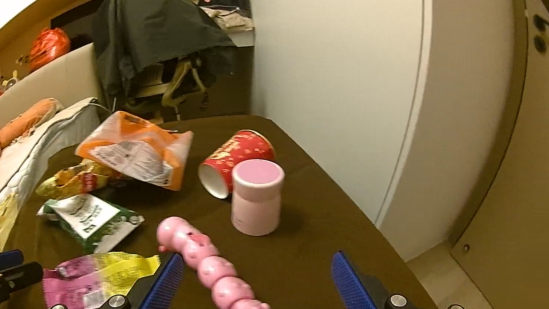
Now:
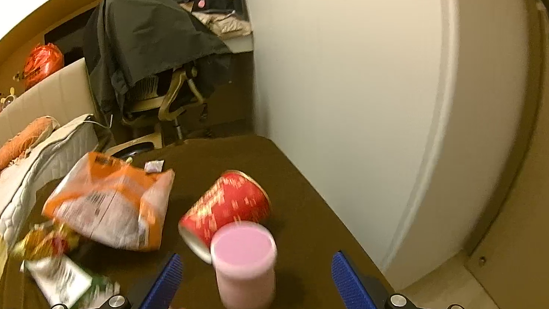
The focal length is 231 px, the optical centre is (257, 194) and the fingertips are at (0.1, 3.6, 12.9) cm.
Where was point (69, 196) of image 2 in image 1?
[101, 142]
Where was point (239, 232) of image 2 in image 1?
[254, 161]
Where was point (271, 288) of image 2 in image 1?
[276, 214]
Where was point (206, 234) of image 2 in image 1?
[224, 171]
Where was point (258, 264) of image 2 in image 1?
[269, 184]
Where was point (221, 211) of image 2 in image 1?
[237, 154]
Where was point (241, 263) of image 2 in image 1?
[257, 180]
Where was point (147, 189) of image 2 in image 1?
[169, 143]
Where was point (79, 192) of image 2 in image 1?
[111, 140]
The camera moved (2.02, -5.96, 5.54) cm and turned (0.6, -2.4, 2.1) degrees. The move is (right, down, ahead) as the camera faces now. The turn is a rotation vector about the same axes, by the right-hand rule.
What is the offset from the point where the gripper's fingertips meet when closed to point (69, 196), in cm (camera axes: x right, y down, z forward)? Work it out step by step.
Match in image 1: (101, 142)
Lens distortion: too large to triangulate
Depth by eye ≈ 19.3 cm
Right of the camera ≈ -20.8 cm
Down from the camera ≈ 0.1 cm
Offset = (right, down, depth) − fingertips = (-20.8, 0.1, 19.3) − (0.1, 3.6, 12.9) = (-20.9, -3.5, 6.4) cm
Would closing now pinch that exact spot? no
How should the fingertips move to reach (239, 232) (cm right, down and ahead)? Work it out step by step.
Match in image 1: (254, 161)
Lens distortion: small
Corrected for the turn = (254, 161) rotated by (-0.6, 2.4, -2.1) degrees = (263, 163)
Shift in y = 163 − 232 = -69 px
Pixels from centre = 163 − 194 = -31 px
Depth = (focal length × move down − pixels from centre × move ahead) ÷ shift = (231 × (-5.96) − (-31) × 5.54) ÷ (-69) = (-1376.76 − (-171.74)) ÷ (-69) = -1205.02 ÷ (-69) = 17.5 cm
Right of the camera = (x − centre x) × depth ÷ focal length = (239 − 257) × 17.5 ÷ 231 = -1.4 cm
Down from the camera = (y − centre y) × depth ÷ focal length = (232 − 194) × 17.5 ÷ 231 = 2.9 cm
Offset = (right, down, depth) − fingertips = (-1.4, 2.9, 17.5) − (0.1, 3.6, 12.9) = (-1.5, -0.7, 4.6) cm
Would closing now pinch that exact spot? no
